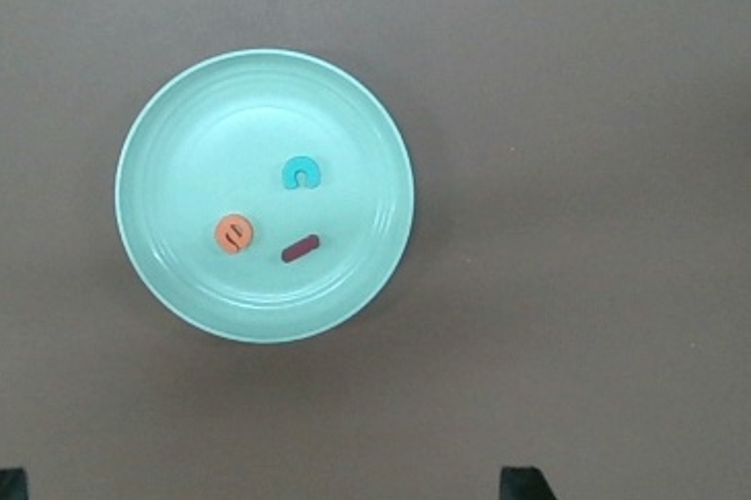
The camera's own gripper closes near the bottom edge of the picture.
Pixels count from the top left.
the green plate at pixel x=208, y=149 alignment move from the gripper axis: 6.4 centimetres left and 5.2 centimetres up.
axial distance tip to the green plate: 38.1 centimetres.
